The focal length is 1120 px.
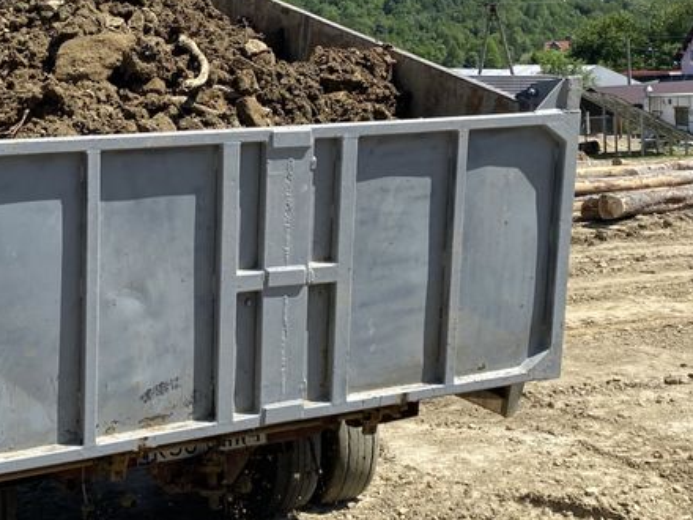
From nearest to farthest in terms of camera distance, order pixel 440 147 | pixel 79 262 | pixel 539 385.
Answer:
pixel 79 262 → pixel 440 147 → pixel 539 385

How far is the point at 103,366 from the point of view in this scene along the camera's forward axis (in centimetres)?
353

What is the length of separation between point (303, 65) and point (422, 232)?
125 cm

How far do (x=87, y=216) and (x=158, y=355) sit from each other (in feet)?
1.77

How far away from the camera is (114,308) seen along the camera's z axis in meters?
3.51

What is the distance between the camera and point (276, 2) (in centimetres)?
587

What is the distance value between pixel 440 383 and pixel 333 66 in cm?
151

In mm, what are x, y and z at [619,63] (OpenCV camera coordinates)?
(18783, -13761, 80845)

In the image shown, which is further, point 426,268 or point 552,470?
point 552,470

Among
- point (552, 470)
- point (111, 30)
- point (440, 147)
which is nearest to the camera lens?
point (440, 147)

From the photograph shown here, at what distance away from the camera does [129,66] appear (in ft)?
14.9

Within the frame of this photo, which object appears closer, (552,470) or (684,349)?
(552,470)

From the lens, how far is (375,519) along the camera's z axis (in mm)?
5248

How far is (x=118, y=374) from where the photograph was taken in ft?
11.7

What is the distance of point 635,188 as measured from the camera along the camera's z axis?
15.5m

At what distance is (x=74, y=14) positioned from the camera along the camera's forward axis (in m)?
4.97

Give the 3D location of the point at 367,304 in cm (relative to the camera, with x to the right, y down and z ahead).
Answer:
(7, 15, 402)

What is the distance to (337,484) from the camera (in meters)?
5.07

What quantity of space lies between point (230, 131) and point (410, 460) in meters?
2.91

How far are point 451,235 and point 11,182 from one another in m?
1.62

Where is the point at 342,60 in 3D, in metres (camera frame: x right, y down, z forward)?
(-0.02, -0.88, 4.99)

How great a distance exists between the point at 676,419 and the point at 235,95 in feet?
12.2
